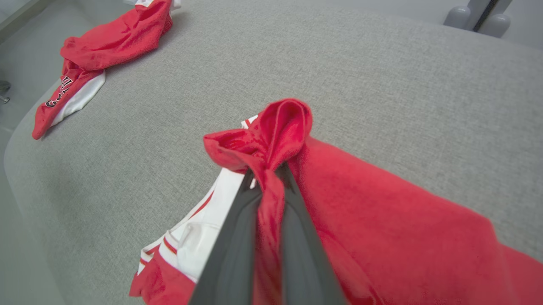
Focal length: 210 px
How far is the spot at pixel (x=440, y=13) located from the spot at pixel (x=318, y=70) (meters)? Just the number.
0.427

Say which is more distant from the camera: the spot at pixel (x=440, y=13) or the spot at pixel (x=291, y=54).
spot at pixel (x=440, y=13)

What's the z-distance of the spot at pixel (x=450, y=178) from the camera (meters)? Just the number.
0.149

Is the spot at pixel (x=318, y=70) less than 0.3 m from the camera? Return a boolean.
True

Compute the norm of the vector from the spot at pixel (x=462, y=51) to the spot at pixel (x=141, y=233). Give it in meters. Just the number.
0.369

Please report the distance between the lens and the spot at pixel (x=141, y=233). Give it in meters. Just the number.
0.185

